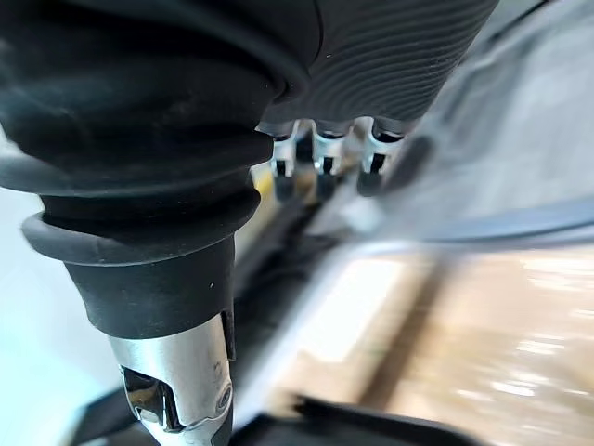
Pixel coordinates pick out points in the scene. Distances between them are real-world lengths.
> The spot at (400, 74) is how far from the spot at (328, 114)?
2.5 cm.
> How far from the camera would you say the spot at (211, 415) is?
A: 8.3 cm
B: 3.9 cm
A: 8.3 cm
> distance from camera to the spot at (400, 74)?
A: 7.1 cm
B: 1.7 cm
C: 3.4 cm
A: 7.1 cm
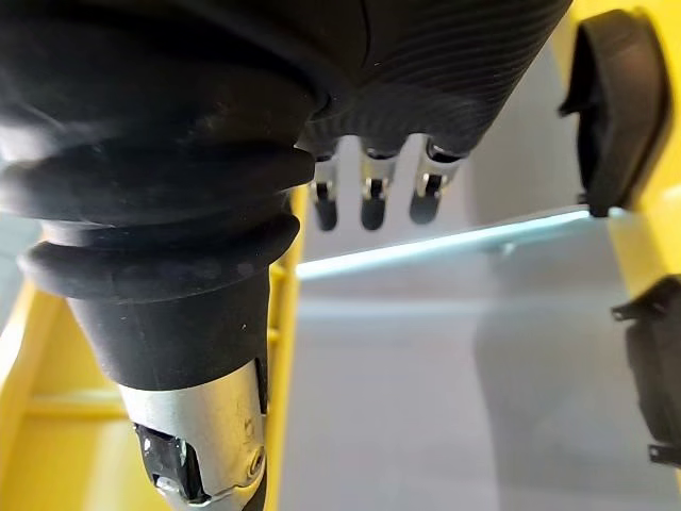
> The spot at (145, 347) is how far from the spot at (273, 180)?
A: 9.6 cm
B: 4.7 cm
B: 4.7 cm
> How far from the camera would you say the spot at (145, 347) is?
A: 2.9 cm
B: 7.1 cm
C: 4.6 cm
B: 7.1 cm
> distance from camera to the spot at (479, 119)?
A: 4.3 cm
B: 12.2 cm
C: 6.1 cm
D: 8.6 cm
D: 8.6 cm
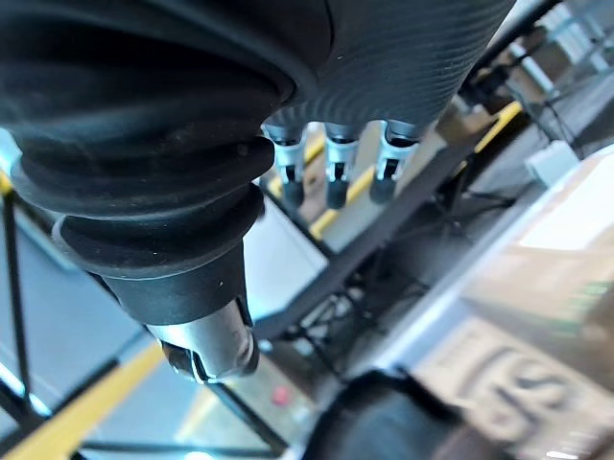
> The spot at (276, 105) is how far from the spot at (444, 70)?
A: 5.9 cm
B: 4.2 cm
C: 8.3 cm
B: 4.2 cm
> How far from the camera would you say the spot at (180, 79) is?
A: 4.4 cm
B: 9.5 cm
A: 4.4 cm
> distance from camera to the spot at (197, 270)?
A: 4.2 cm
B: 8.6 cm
B: 8.6 cm
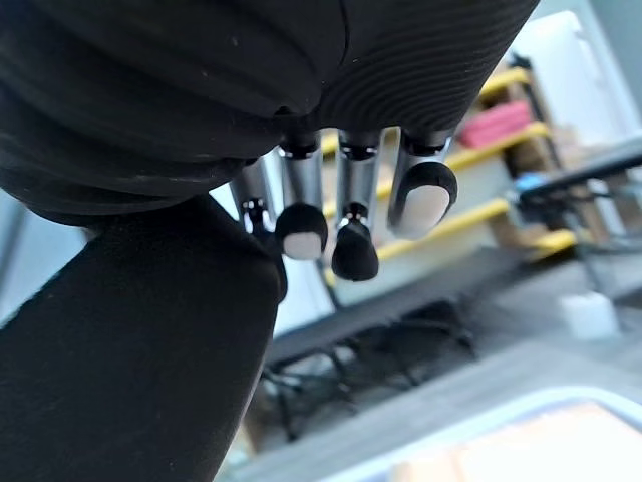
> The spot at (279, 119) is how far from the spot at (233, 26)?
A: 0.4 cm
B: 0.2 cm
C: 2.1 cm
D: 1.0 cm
C: 2.1 cm
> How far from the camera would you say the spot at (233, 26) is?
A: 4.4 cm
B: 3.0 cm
A: 4.4 cm
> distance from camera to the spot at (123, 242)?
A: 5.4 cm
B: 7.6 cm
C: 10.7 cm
B: 7.6 cm
